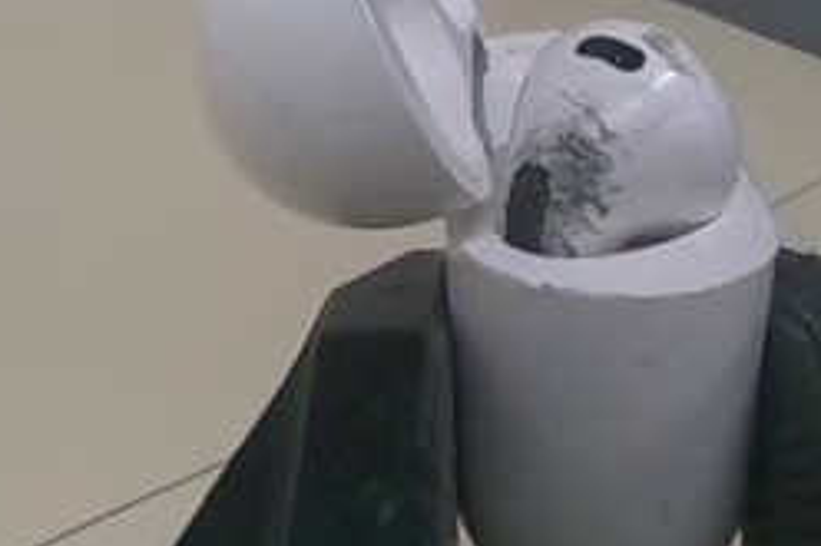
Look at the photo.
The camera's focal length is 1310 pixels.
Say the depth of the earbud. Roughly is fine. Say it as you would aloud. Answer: Eight centimetres.
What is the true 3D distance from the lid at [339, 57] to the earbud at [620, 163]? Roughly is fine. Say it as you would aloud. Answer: Two centimetres.
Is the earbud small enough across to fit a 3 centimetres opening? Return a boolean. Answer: True
